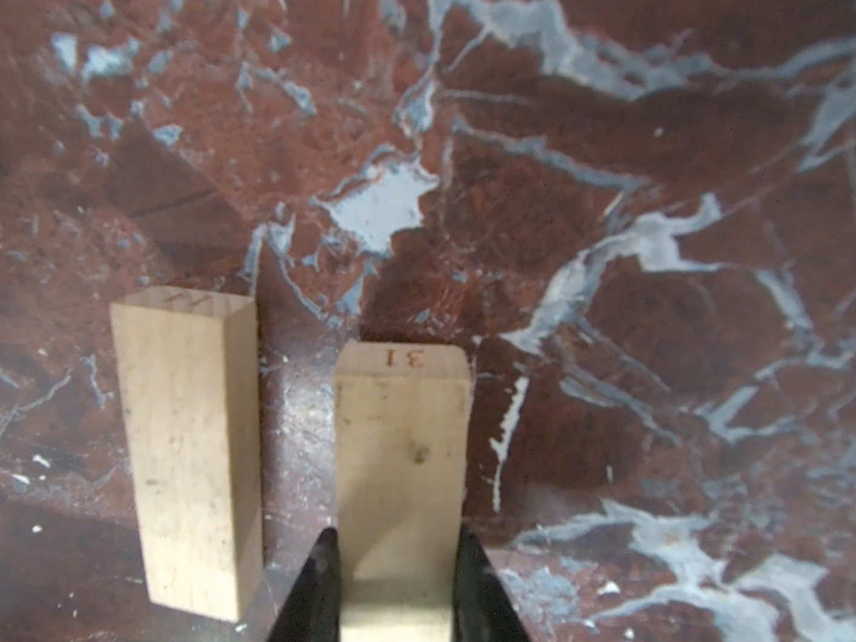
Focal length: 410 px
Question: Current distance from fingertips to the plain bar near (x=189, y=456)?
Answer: 48 mm

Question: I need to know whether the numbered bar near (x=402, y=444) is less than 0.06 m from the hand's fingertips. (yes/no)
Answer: Yes

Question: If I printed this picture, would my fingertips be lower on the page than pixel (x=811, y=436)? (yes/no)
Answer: Yes

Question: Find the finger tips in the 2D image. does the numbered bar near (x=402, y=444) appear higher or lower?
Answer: Higher

